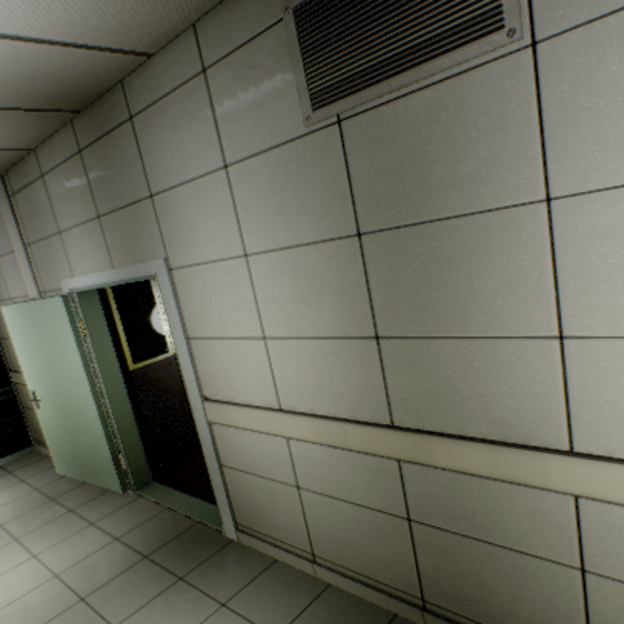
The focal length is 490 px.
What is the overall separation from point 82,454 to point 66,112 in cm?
341

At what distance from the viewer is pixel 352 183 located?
2208 millimetres

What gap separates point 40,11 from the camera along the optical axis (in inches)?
86.1

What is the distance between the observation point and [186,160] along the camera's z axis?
295cm

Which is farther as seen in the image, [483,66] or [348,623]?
[348,623]

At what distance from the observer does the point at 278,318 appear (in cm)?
276

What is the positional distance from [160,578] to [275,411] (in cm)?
166

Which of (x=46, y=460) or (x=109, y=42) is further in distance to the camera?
(x=46, y=460)

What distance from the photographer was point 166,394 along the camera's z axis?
213 inches

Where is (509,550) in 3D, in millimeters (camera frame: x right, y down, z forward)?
(878, 1065, 2118)

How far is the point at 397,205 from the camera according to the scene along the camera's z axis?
208 centimetres

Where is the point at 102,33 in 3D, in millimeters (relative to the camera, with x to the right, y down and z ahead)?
(-1021, -1350, 2488)

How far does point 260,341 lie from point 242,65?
57.1 inches

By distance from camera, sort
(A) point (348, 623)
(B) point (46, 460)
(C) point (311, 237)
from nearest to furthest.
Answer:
(C) point (311, 237), (A) point (348, 623), (B) point (46, 460)

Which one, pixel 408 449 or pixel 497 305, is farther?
pixel 408 449

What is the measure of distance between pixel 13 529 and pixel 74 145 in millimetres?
3592

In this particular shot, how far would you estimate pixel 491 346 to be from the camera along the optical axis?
195cm

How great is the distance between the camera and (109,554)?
3861mm

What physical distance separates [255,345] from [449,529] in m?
1.46

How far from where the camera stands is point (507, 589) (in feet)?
7.13

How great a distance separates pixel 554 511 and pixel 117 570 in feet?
10.4

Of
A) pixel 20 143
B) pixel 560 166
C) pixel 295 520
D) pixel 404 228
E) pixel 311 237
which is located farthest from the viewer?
pixel 20 143

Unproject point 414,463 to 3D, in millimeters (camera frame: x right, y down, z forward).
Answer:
(486, 723, 2290)
